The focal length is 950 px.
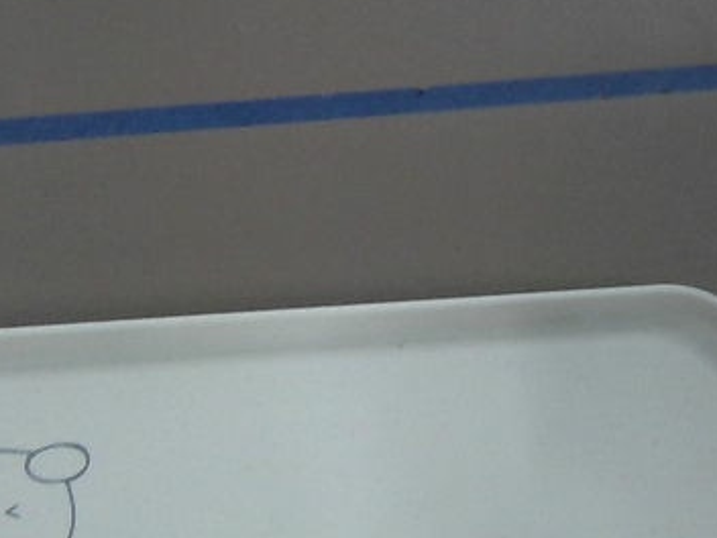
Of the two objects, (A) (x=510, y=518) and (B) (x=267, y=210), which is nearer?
(A) (x=510, y=518)

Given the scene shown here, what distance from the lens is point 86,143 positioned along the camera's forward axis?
322 millimetres

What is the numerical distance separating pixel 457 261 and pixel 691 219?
82 mm

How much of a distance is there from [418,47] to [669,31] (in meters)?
0.090

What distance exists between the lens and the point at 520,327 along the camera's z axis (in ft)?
1.018

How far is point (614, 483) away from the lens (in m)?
0.299

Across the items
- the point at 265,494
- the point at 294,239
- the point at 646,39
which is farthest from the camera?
the point at 646,39

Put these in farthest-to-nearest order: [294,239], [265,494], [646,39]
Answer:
[646,39], [294,239], [265,494]

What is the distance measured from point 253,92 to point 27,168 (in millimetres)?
80

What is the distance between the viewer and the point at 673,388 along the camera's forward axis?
12.13 inches

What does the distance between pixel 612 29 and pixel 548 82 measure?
32 mm

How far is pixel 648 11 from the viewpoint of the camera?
0.348m

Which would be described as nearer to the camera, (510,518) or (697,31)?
(510,518)

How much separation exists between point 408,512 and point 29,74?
19.5 centimetres

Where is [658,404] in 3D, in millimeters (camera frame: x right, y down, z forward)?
(97, 44, 306)

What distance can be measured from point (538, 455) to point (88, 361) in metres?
0.146

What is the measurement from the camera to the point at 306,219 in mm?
319

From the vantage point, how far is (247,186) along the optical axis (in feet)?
1.052

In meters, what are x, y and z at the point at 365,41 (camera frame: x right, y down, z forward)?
(0.002, -0.080, 0.338)

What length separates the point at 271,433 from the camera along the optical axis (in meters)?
0.297

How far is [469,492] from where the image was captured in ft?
0.970

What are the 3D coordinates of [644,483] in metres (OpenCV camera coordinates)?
(0.091, 0.068, 0.299)
